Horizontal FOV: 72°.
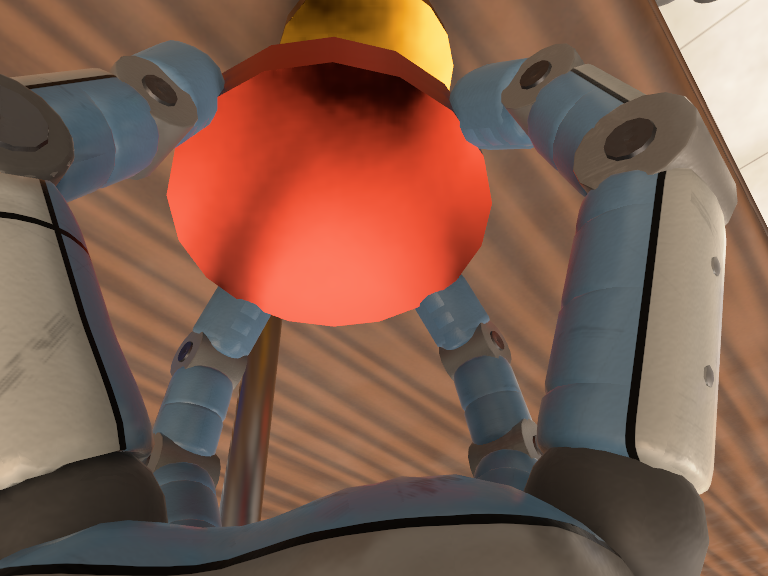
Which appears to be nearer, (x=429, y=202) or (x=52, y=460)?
(x=52, y=460)

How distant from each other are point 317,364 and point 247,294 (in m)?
0.180

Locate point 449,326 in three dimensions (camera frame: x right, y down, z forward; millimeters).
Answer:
(17, 10, 134)

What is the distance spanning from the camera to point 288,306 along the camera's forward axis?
13.5cm

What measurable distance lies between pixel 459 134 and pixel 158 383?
0.880 feet

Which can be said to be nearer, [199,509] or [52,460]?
[52,460]

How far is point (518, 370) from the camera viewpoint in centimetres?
32.2

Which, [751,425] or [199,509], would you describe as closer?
[199,509]

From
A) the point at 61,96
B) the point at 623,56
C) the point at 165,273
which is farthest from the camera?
the point at 165,273

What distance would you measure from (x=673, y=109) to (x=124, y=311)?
10.45 inches

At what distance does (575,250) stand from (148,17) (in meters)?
0.171

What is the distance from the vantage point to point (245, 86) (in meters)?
0.095

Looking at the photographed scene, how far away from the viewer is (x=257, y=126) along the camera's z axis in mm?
100

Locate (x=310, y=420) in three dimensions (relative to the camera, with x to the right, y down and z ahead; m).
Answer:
(-0.048, 0.087, 0.348)

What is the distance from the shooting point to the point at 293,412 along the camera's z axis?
0.340 meters

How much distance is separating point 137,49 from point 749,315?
32.6 centimetres

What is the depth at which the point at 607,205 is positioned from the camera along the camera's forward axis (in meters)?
0.060

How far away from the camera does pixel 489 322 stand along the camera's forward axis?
0.455ft

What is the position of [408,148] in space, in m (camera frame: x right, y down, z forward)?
(0.005, -0.028, 0.105)

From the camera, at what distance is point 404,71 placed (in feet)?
0.323

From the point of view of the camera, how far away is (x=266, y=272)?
127 millimetres

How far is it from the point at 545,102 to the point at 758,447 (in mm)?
451

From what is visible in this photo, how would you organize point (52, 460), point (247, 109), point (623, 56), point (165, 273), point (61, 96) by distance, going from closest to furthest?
point (52, 460) → point (61, 96) → point (247, 109) → point (623, 56) → point (165, 273)
